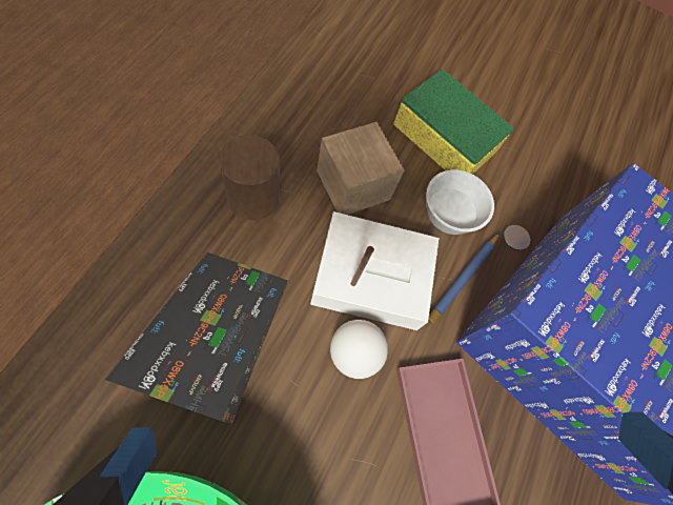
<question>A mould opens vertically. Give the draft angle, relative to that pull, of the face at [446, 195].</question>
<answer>89 deg</answer>
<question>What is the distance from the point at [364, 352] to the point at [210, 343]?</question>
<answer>0.11m</answer>
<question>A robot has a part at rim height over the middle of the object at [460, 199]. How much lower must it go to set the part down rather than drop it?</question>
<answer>0.02m</answer>
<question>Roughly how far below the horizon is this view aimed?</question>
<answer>66 deg</answer>
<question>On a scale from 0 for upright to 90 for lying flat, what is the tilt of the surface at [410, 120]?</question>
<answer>1 deg</answer>
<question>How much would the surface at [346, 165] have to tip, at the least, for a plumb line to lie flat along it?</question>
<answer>90 deg</answer>
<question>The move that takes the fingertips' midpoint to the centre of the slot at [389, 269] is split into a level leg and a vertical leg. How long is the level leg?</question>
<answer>0.13m</answer>
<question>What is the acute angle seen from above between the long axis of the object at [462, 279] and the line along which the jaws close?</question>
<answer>48 deg</answer>
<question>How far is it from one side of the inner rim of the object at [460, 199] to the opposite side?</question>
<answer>0.06m</answer>
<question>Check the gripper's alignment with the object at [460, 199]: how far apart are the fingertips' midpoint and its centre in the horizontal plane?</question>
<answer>0.23m</answer>
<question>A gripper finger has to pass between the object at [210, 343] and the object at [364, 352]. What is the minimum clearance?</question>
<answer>0.05m</answer>
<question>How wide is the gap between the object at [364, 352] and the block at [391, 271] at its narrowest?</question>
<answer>0.01m</answer>
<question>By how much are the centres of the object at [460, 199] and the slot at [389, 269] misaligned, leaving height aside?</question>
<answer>0.10m</answer>
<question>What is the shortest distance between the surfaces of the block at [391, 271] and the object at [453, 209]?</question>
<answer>0.02m</answer>
